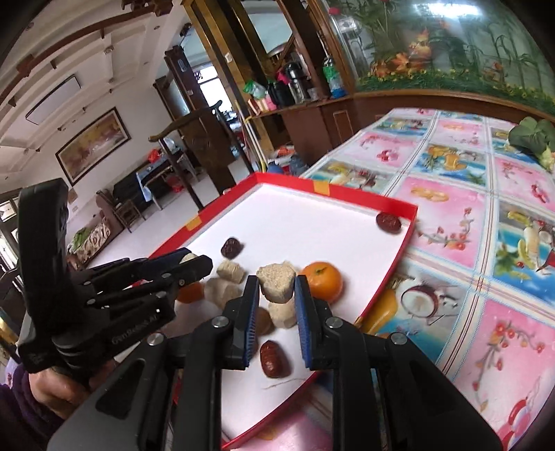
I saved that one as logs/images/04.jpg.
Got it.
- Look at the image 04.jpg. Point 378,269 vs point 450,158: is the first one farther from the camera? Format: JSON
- {"result": false}
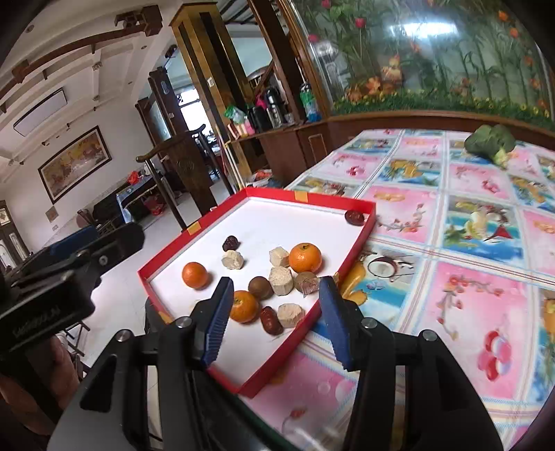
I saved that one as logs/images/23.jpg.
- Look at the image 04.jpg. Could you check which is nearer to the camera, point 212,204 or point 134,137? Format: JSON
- {"result": "point 212,204"}
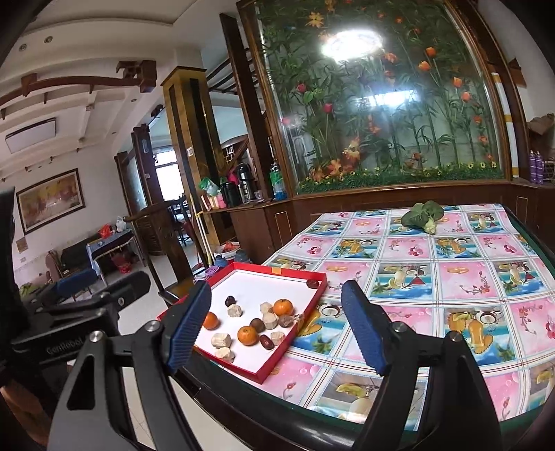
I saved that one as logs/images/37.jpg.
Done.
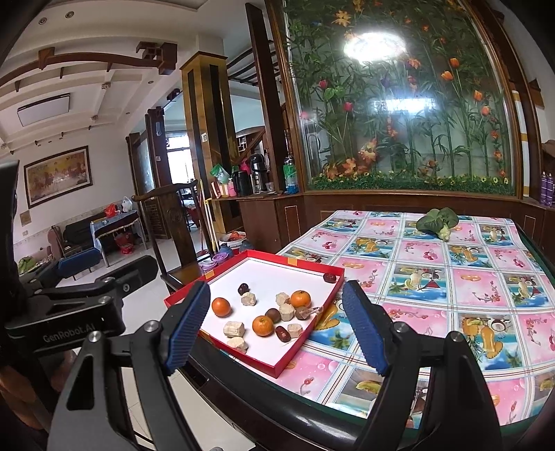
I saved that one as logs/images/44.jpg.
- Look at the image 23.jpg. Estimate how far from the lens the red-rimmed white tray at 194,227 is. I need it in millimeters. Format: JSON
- {"result_mm": 352}
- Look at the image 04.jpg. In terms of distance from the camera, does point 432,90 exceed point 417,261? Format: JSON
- {"result": true}
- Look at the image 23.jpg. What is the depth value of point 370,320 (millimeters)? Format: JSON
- {"result_mm": 74}
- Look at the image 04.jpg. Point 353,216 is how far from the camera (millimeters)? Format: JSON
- {"result_mm": 229}
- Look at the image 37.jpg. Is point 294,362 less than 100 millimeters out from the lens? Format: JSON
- {"result": false}
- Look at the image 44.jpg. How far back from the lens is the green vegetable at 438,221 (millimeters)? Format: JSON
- {"result_mm": 494}
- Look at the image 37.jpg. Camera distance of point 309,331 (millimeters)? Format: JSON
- {"result_mm": 318}
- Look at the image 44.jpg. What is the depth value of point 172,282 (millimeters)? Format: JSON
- {"result_mm": 1052}
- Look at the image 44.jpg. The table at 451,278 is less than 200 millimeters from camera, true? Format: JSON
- {"result": false}
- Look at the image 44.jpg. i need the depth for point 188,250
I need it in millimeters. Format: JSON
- {"result_mm": 1249}
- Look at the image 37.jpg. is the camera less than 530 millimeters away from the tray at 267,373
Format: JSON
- {"result": true}
